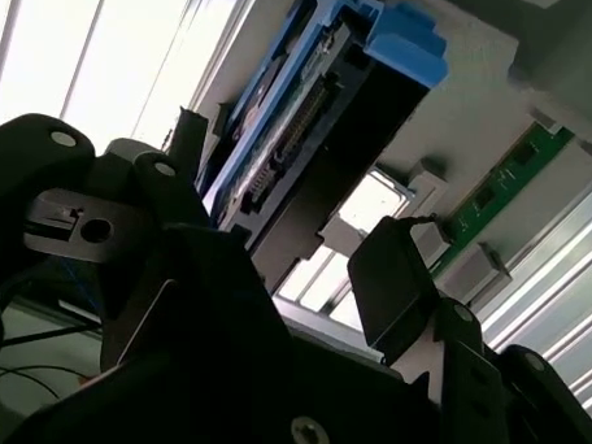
What is the distance between the camera and pixel (342, 246)?
31.4 cm
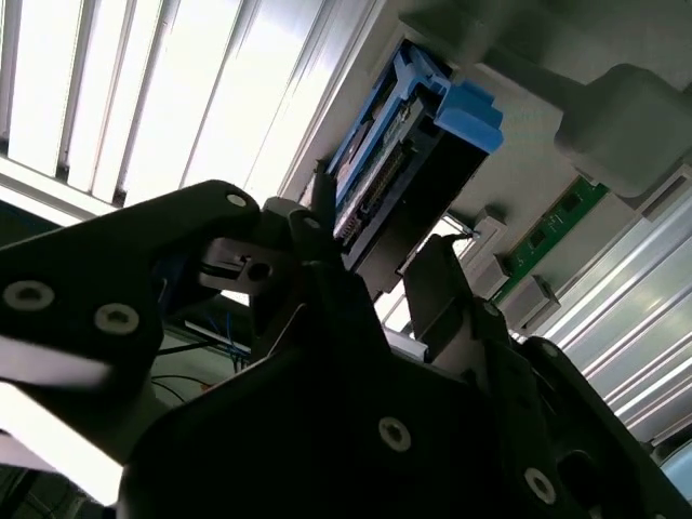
What is the distance between the camera and pixel (434, 141)?
11.0 cm
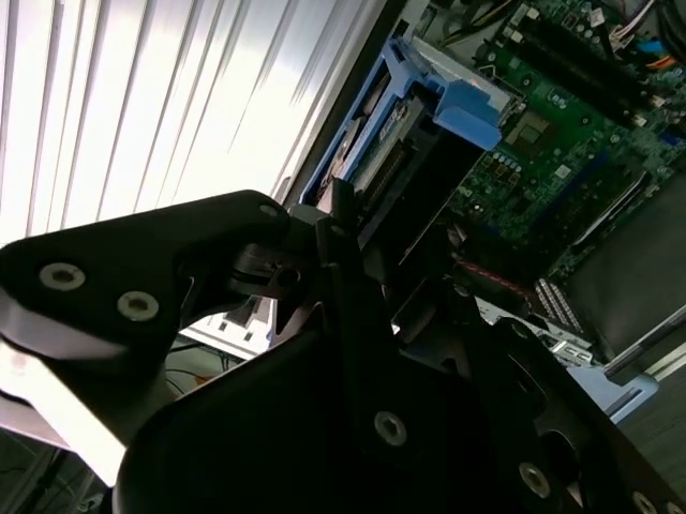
What is the distance between the camera and pixel (288, 367)?
7.5 cm
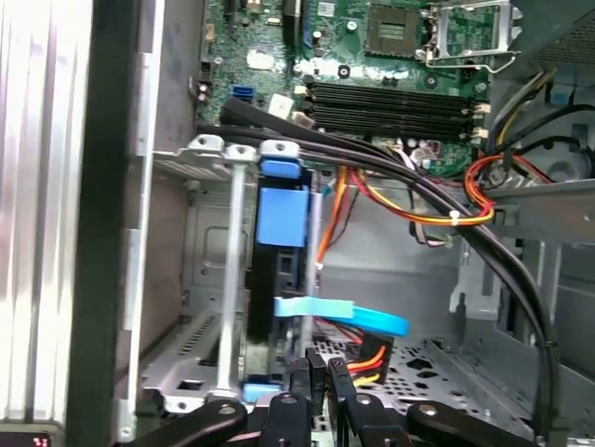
What is the distance between the camera and pixel (244, 174)?
17.3 cm
